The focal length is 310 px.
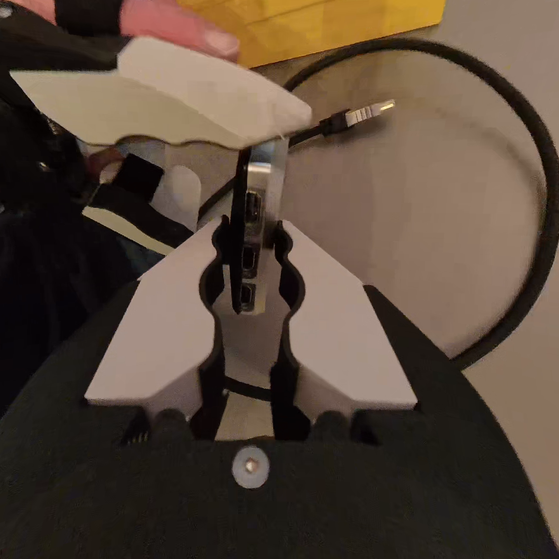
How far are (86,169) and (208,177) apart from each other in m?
0.170

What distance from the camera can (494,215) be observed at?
0.215m

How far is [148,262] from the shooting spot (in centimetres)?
33.5

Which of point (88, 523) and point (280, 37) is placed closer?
point (88, 523)

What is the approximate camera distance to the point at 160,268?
0.314ft

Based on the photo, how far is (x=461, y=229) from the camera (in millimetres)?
219

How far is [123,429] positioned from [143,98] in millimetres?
84

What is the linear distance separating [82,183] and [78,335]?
0.383 ft

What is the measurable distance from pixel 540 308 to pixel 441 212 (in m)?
0.078

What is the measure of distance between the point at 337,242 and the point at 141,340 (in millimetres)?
193

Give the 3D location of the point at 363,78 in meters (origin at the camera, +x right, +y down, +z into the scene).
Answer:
(0.071, -0.179, 0.267)

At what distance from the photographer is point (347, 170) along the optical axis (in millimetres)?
254

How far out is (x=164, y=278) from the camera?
0.092 metres

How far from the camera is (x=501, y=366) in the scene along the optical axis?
199 mm

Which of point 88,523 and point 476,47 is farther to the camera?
point 476,47

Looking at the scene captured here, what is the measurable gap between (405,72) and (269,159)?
22.6 cm

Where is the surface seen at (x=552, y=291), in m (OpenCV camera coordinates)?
(0.154, 0.005, 0.198)

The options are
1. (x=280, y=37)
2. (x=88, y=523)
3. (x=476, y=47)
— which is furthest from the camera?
(x=280, y=37)

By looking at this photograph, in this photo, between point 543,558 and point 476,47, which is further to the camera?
point 476,47

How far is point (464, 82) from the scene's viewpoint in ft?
0.781

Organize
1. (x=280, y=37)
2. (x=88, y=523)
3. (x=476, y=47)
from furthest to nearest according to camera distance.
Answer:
(x=280, y=37) → (x=476, y=47) → (x=88, y=523)

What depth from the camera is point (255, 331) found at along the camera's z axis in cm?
25.2

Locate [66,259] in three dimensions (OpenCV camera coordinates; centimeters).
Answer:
(-22.7, -2.3, 30.6)
